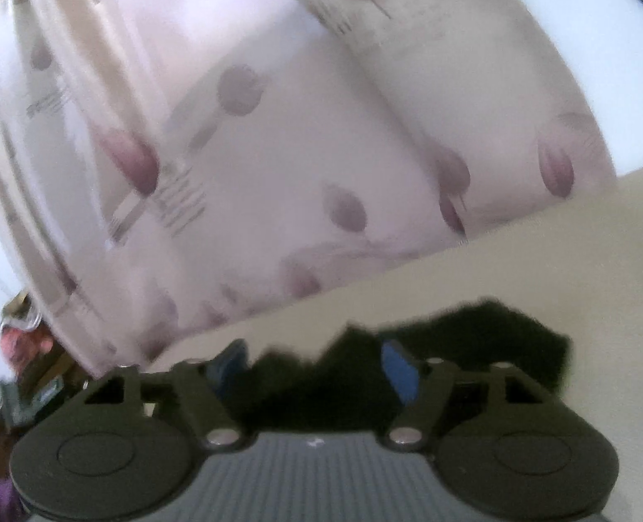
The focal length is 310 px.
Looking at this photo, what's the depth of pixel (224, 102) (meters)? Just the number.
0.40

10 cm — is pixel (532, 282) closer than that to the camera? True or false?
False

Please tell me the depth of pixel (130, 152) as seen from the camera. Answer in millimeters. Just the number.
422

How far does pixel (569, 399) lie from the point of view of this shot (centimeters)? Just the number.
13

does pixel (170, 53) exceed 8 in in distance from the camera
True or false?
True

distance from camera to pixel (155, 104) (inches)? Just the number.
16

